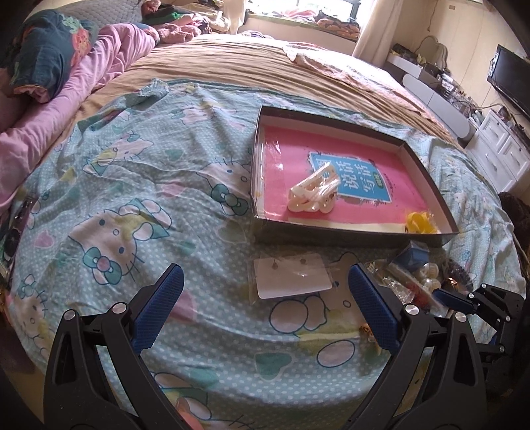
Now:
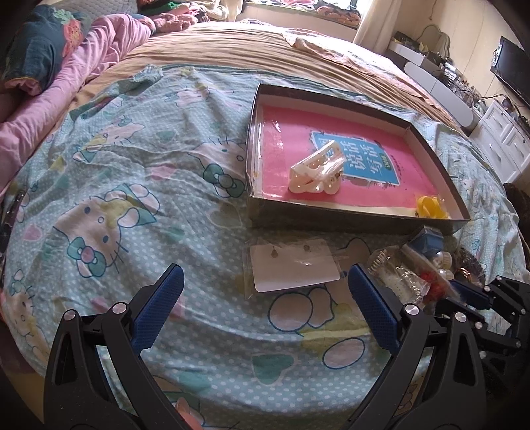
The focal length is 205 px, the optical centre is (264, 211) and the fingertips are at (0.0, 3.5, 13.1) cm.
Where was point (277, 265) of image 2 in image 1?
[277, 276]
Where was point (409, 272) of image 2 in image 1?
[395, 282]
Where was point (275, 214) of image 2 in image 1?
[275, 231]
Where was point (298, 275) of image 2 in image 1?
[296, 284]
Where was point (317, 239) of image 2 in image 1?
[313, 254]
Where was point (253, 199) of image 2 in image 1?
[257, 219]
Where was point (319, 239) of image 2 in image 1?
[314, 253]
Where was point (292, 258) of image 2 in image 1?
[290, 269]
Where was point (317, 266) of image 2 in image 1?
[312, 277]
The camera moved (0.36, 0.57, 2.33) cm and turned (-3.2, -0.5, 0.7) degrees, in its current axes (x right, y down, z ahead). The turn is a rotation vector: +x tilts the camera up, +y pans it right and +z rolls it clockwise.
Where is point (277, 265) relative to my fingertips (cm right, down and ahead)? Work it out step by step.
Same point in image 1: (277, 276)
Lens distortion: small
Without the rotation = (277, 276) rotated by (3.2, 0.5, -0.7) degrees = (279, 263)
Shift in x = 279 - 277 = 2 px, too small to triangulate
Depth ≈ 14.6 cm
Right of the camera ≈ 0.9 cm
Down from the camera ≈ 4.0 cm
Offset = (right, down, depth) - fingertips = (0.9, 4.0, 14.6) - (0.0, 3.5, 13.1) = (0.9, 0.5, 1.5) cm
Would closing now pinch that exact spot? maybe
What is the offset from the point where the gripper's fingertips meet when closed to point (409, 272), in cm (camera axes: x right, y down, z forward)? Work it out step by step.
Same point in image 1: (395, 282)
Lens distortion: too large to triangulate
Depth ≈ 13.9 cm
Right of the camera ≈ 12.6 cm
Down from the camera ≈ 5.3 cm
Offset = (right, down, depth) - fingertips = (12.6, 5.3, 13.9) - (0.0, 3.5, 13.1) = (12.6, 1.8, 0.8) cm
Would closing now pinch that exact spot? no
